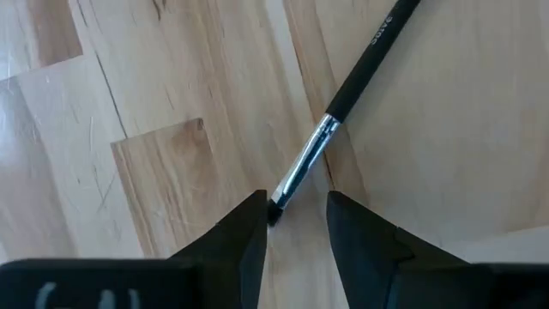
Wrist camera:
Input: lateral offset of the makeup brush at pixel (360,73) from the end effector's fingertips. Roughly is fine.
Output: right 2 cm
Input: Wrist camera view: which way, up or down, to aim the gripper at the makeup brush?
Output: up
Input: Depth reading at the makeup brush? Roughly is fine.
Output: about 11 cm
